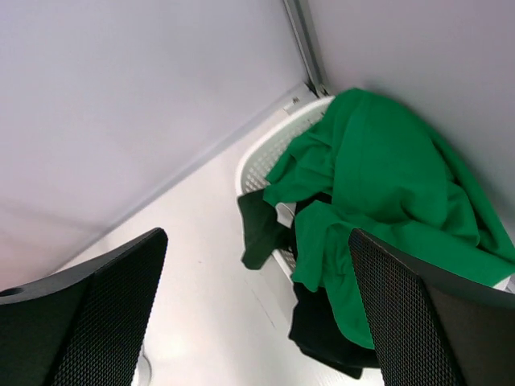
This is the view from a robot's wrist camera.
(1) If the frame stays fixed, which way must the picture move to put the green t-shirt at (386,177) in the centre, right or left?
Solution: left
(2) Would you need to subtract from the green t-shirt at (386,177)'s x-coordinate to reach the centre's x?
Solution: yes
